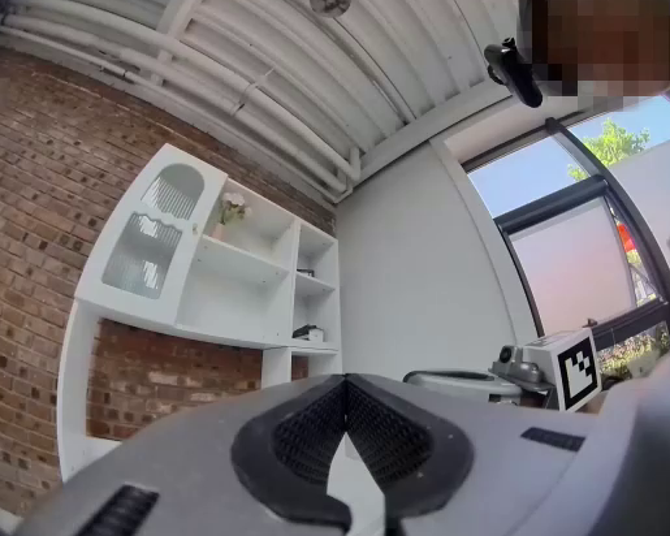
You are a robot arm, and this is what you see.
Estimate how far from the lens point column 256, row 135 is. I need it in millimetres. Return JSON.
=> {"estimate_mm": 1222}
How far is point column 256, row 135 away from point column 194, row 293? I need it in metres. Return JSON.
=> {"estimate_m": 1.152}
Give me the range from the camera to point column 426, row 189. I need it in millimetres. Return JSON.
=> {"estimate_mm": 1254}
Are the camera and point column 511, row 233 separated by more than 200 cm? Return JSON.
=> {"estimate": false}
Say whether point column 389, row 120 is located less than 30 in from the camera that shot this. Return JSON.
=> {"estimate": false}
